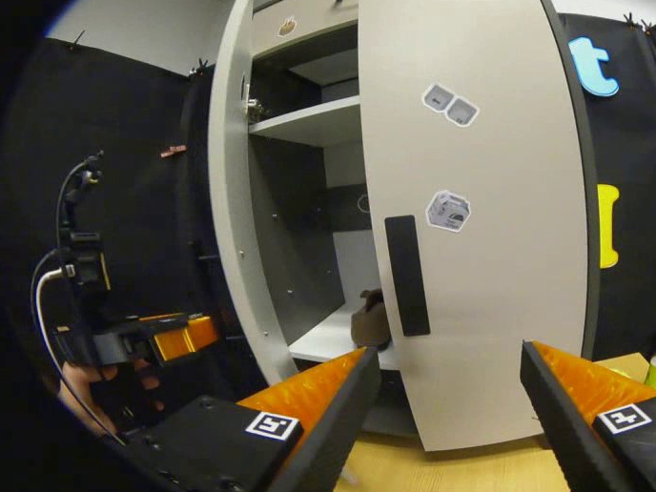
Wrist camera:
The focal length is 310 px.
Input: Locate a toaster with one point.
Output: toaster not visible
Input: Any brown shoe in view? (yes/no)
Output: yes
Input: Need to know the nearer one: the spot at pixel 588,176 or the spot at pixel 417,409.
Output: the spot at pixel 588,176
